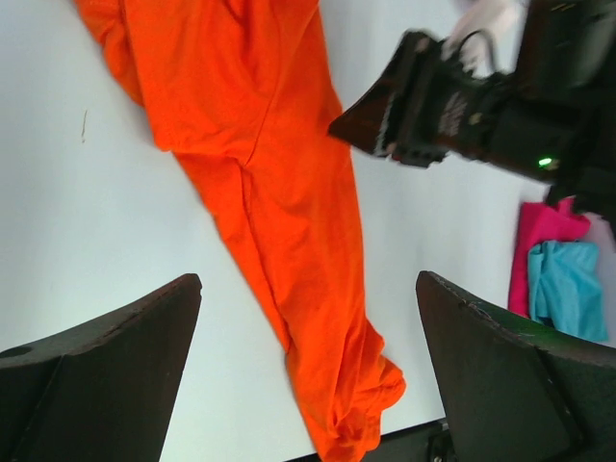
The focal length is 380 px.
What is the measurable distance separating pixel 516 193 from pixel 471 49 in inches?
18.20

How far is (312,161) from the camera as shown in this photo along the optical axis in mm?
389

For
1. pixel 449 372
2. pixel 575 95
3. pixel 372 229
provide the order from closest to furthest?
pixel 449 372
pixel 575 95
pixel 372 229

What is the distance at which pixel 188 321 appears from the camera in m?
0.13

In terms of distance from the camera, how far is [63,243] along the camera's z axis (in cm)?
28.3

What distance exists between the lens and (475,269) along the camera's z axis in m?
0.60

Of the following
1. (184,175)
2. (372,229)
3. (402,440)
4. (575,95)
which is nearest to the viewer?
(575,95)

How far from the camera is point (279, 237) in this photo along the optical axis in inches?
14.68

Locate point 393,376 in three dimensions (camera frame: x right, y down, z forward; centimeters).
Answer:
(11.2, 18.5, 47.4)

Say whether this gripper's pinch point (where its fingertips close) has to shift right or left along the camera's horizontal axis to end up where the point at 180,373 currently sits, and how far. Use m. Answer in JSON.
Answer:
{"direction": "left", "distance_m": 0.041}

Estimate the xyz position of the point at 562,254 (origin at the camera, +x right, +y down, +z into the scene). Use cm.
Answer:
(48.3, 4.2, 69.0)

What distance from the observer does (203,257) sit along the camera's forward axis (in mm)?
346

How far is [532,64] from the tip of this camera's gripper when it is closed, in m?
0.19

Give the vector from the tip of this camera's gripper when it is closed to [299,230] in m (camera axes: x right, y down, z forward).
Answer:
(-0.004, -0.020, 0.233)

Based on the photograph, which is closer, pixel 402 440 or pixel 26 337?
pixel 26 337

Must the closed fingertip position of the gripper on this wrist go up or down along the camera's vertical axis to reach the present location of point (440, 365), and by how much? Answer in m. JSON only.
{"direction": "down", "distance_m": 0.026}

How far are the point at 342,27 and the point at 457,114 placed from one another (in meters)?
0.22

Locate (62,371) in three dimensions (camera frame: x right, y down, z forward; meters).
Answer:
(-0.044, 0.025, 0.067)

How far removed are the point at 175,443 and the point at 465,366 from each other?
33.3 cm

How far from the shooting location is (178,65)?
292 mm

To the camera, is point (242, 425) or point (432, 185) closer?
point (242, 425)

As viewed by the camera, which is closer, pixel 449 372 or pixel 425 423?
pixel 449 372

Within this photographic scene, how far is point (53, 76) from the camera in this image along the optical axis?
27.4cm

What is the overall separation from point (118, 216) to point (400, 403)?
440mm

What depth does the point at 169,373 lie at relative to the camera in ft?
0.38

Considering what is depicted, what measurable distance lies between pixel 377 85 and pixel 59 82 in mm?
244

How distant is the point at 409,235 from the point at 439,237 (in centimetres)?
6.6
